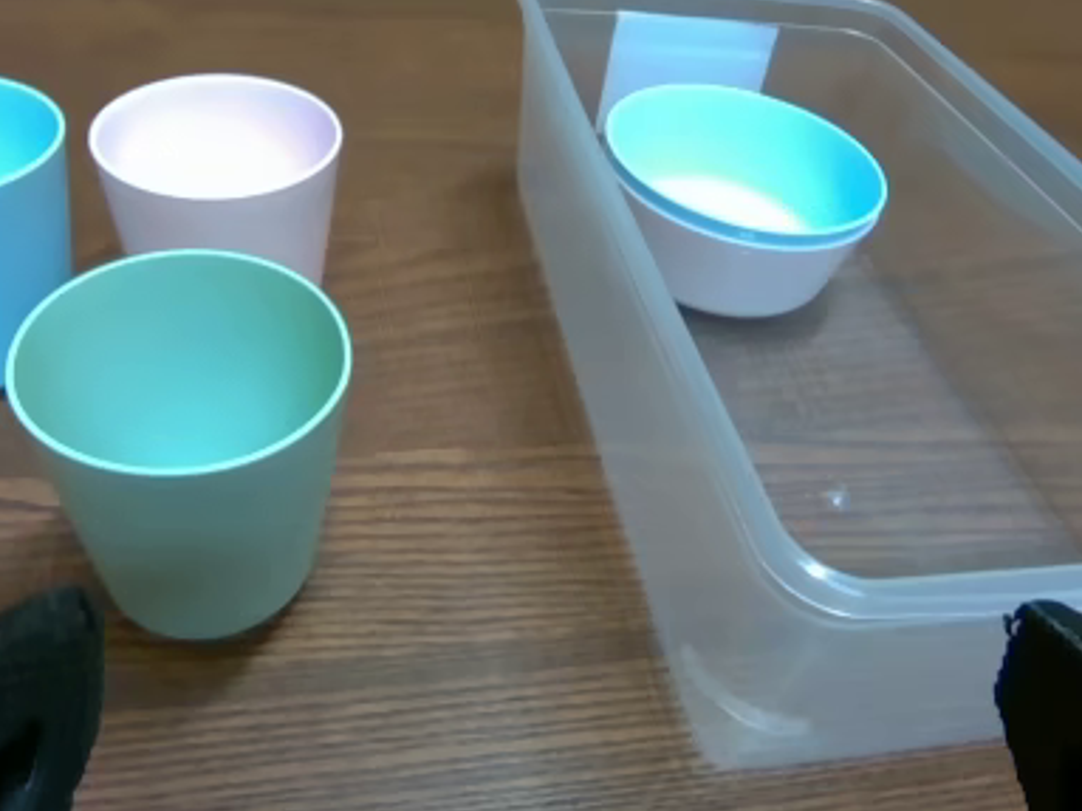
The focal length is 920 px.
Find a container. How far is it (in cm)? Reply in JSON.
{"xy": [1024, 428], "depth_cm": 35.0}
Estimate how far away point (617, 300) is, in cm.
27.6
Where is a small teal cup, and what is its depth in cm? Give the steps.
Location: (176, 388)
Edges: (125, 257), (293, 593)
Span in the image = sqrt((293 - 125)**2 + (593 - 257)**2) = 376 px
Physical span ~ 9.9 cm
Depth = focal length * physical span / span in the image = 920 * 9.9 / 376 = 24.2 cm
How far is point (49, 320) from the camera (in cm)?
21.8
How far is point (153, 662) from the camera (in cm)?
24.1
